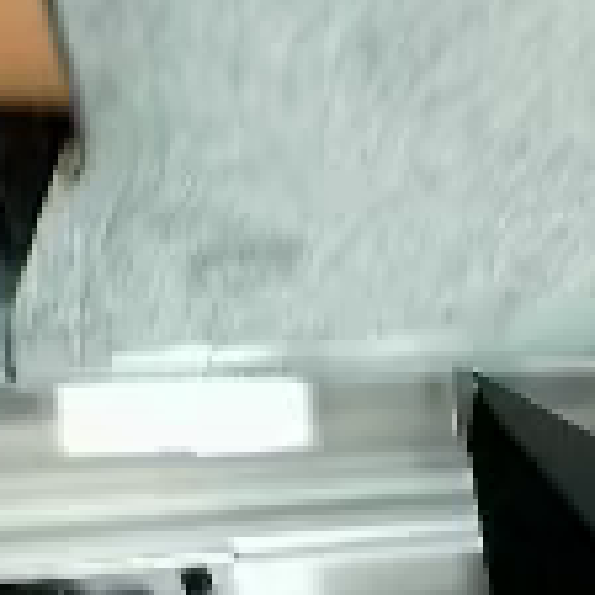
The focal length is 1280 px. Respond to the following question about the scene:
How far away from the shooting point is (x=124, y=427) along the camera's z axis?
32.2 centimetres

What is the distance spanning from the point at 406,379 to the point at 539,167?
0.081 m

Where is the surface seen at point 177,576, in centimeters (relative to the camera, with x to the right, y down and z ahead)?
(-3.3, 7.8, 35.8)

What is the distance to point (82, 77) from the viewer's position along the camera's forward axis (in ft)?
0.757

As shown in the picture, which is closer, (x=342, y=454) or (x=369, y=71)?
(x=369, y=71)

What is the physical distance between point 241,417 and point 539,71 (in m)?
0.123

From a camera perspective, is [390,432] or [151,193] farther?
[390,432]

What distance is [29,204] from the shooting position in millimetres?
258

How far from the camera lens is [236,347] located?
12.07 inches

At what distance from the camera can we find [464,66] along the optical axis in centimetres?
25.4

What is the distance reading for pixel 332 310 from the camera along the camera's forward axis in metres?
0.305

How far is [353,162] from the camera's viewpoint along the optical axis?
26.7 centimetres

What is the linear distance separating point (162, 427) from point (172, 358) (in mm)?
31

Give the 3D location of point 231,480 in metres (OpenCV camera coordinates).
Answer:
(-0.018, 0.050, 0.354)

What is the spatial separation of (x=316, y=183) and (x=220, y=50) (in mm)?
44

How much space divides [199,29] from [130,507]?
6.21 inches

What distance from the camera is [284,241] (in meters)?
0.281

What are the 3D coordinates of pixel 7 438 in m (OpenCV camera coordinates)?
(-0.071, 0.035, 0.311)

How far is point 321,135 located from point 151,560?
14.7 cm

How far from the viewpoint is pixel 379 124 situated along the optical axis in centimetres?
26.1
